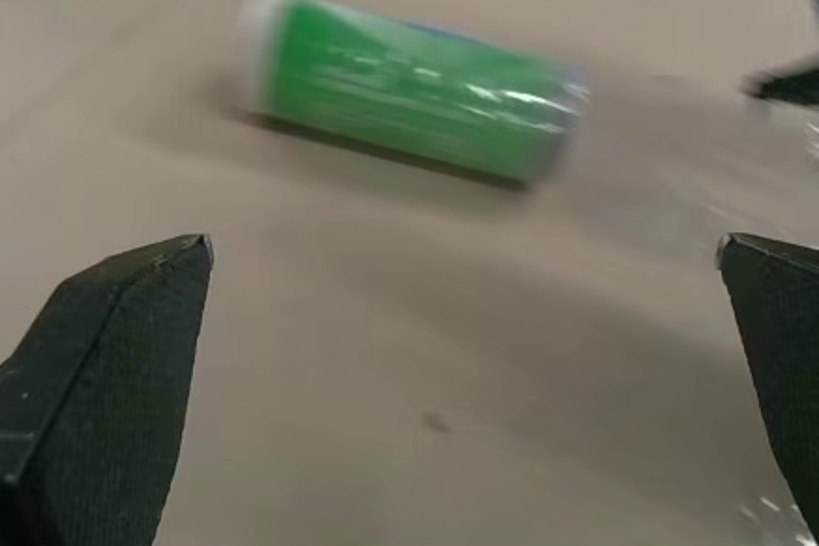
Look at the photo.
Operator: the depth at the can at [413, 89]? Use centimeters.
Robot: 29 cm
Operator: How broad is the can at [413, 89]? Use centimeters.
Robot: 5 cm
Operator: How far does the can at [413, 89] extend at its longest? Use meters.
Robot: 0.13 m
